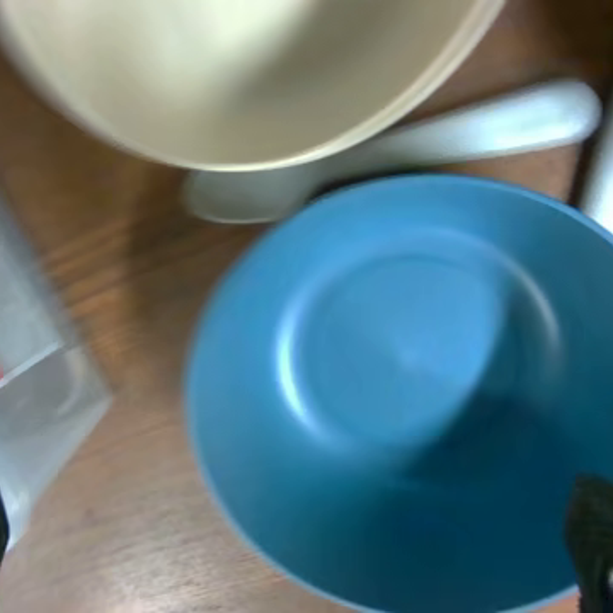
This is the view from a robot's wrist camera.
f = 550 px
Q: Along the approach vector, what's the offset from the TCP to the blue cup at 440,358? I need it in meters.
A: about 0.145 meters
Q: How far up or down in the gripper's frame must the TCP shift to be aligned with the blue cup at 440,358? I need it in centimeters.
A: down 5.4 centimeters
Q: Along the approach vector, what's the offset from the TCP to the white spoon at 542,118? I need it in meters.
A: about 0.150 meters
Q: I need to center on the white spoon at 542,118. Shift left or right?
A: right
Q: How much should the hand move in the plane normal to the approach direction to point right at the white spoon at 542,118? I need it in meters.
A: right 0.103 meters; up 0.049 meters
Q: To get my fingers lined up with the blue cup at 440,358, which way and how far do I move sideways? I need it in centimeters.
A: right 7.5 centimeters
